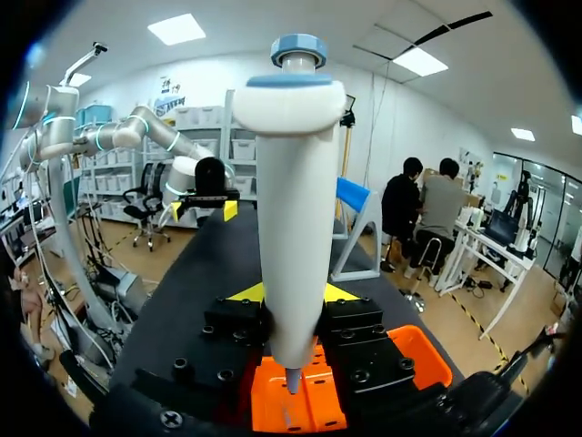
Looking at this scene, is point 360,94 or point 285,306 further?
point 360,94

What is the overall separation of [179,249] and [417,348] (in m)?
2.238

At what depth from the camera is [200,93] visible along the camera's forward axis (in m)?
2.160

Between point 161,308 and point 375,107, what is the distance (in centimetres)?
326.7

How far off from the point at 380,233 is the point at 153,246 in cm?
236.0

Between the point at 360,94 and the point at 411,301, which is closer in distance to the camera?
the point at 411,301

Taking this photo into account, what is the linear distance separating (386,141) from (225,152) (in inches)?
95.06

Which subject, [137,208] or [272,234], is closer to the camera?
[272,234]

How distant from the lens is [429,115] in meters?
2.591

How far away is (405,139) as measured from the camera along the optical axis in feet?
8.923

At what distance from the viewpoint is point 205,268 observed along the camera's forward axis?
526mm

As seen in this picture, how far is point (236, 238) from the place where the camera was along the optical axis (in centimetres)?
73.9

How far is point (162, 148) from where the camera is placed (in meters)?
1.853

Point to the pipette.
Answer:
(294,208)

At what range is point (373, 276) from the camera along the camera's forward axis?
0.550 meters

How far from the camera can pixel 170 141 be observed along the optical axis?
62.9 cm

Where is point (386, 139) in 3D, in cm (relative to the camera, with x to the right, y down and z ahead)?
(147.0, -118.7, 269.5)

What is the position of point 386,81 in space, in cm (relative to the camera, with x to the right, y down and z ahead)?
(149.9, -216.8, 235.0)
